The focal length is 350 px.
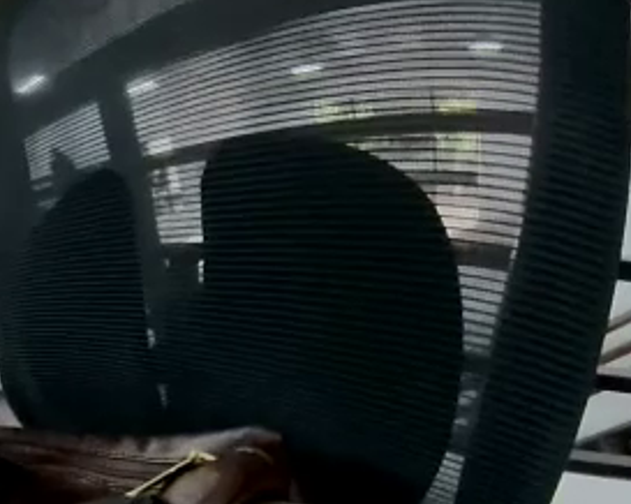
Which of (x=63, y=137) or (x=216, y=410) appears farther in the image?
(x=63, y=137)

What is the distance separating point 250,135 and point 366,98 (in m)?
0.060

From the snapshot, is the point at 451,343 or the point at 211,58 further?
the point at 211,58

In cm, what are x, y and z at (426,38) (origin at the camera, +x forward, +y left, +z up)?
(16.3, -5.6, 9.8)

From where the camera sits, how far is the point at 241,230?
0.184m

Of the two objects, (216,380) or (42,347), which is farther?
(42,347)

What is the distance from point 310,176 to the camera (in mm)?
175

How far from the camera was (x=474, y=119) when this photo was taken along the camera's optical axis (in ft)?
0.522

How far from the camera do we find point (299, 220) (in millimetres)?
176

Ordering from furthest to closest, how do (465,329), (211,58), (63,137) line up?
1. (63,137)
2. (211,58)
3. (465,329)

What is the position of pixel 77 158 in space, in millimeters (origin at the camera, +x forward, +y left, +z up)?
(213, 164, 77)

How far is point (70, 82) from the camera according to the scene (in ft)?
0.703

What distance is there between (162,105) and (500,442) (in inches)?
10.03

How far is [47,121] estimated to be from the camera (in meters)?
0.221

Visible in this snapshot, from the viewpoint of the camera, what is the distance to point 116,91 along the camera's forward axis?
0.205 meters

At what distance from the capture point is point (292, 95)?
0.586ft

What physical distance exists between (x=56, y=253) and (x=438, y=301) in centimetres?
25.7

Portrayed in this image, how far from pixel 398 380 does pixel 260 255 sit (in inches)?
3.60

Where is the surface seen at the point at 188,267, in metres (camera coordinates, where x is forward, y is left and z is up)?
(0.193, 0.072, -0.007)

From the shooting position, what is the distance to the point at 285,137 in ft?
0.588

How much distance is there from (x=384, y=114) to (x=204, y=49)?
0.109 meters

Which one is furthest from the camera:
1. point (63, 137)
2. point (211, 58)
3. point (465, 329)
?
point (63, 137)

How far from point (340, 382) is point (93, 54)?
0.273 m
